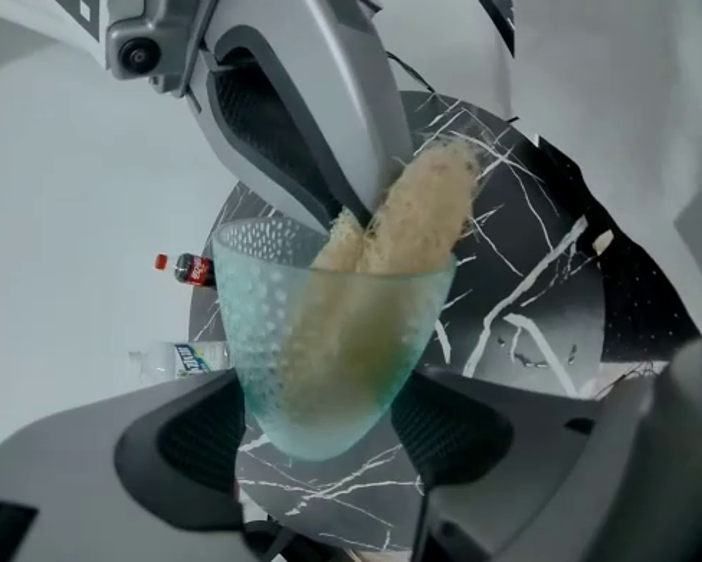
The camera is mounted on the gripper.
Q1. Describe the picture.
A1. Gripper fingers hold a translucent pale green cup while another gripper holds a fibrous tan object in it, above a dark round table with white veins.

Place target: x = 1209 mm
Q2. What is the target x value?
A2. 1209 mm

Q3. Find the depth of the yellowish sponge at 417,207. (Unit: cm) No need to be exact.
A3. 5

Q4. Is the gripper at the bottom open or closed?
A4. It is partly open, with its fingers on either side of an object.

Q5. Which is closer to where the photo was taken from, point 463,273 or point 160,137?
A5. point 463,273

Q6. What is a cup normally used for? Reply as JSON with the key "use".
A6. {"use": "holding drinks"}

Q7. What is the distance between the camera and point 275,464? (Unit: cm) No need to be exact.
A7. 28

Q8. please estimate depth for point 209,79
(Unit: cm) No need to be exact.
A8. 5

